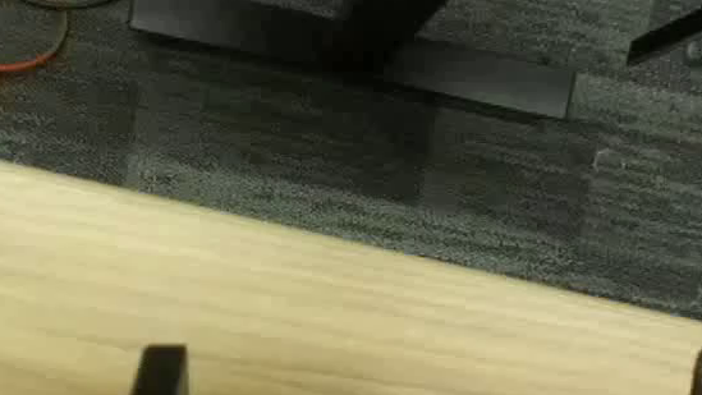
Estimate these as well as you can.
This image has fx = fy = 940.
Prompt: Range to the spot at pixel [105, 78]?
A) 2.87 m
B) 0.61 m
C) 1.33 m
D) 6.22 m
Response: C)

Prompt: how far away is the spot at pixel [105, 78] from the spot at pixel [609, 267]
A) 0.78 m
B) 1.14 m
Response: A)

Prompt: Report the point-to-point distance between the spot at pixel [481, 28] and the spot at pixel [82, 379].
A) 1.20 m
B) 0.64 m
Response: A)

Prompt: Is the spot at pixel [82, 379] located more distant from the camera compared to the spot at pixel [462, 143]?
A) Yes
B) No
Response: B)

